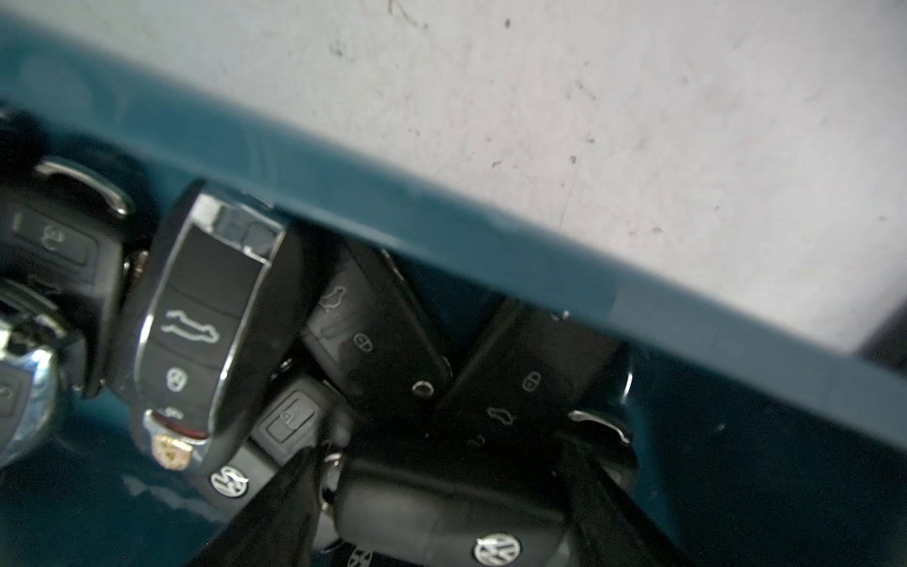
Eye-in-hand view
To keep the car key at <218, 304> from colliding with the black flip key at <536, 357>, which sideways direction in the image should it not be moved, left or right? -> right
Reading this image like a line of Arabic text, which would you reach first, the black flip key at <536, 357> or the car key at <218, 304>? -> the black flip key
